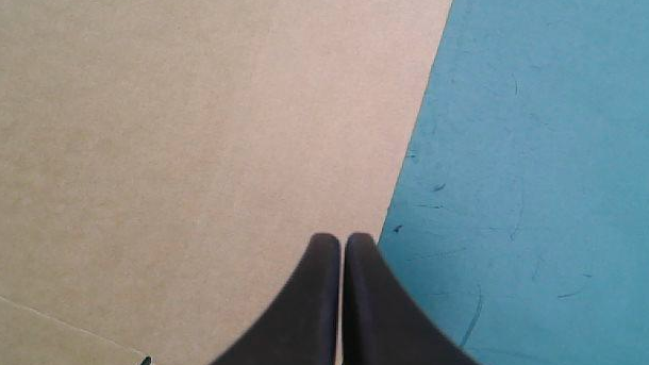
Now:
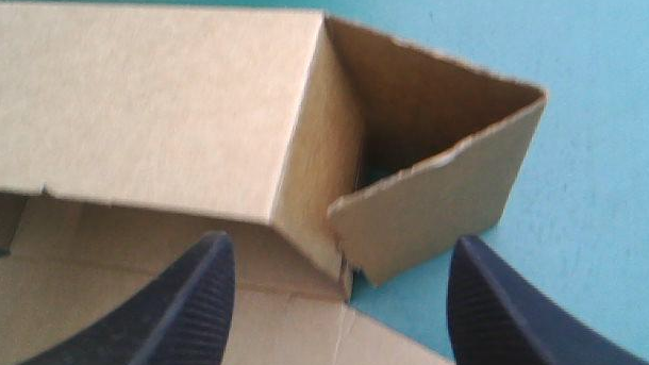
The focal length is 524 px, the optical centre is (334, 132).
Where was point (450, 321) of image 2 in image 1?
on the gripper
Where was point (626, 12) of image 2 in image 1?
out of view
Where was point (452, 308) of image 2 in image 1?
on the gripper
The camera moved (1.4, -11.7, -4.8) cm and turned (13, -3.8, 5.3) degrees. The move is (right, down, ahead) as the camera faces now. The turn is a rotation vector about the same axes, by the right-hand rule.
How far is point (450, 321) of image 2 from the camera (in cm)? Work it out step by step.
In image 1: it moves with the camera, so can't triangulate
Estimated depth ~ 11.8 cm
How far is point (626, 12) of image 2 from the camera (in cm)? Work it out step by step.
In image 1: out of view, so can't triangulate
Estimated depth ~ 41.6 cm
